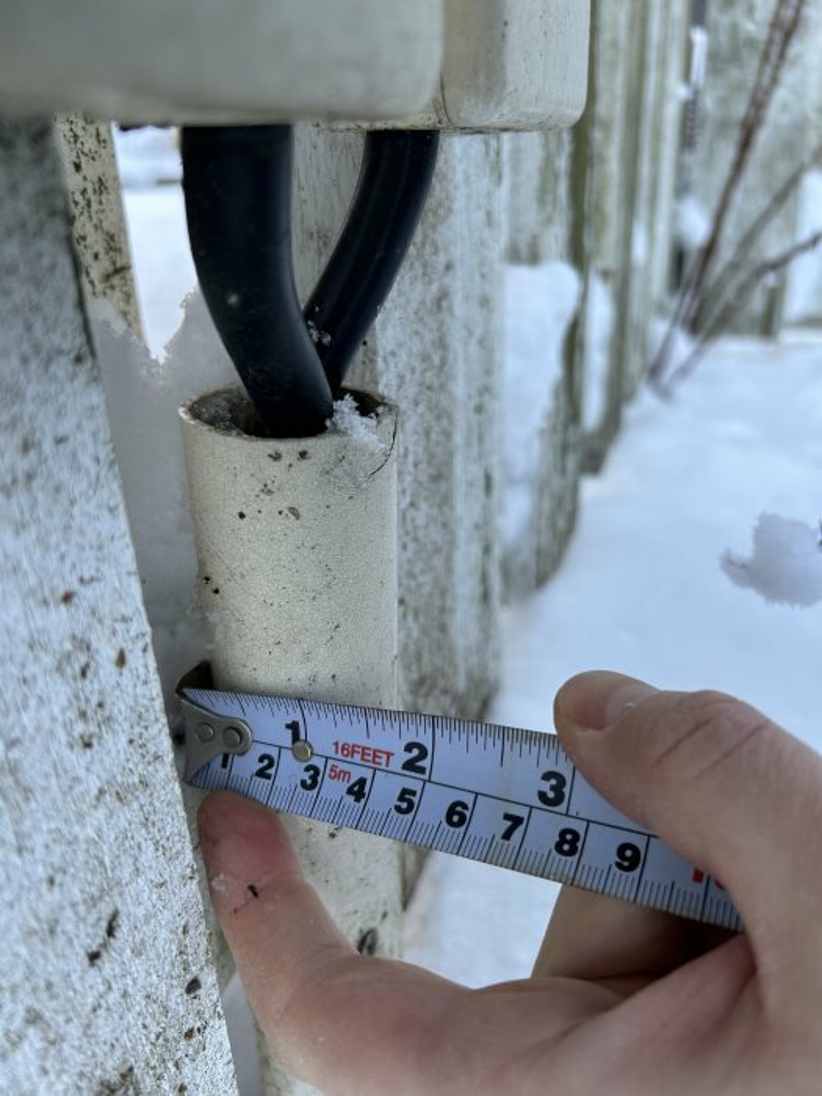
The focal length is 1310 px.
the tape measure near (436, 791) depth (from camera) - 26.0 cm.
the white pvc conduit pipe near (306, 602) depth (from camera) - 24.7 cm.
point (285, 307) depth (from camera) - 21.5 cm.
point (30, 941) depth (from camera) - 20.7 cm.
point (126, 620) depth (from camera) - 21.2 cm.
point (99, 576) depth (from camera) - 20.6 cm.
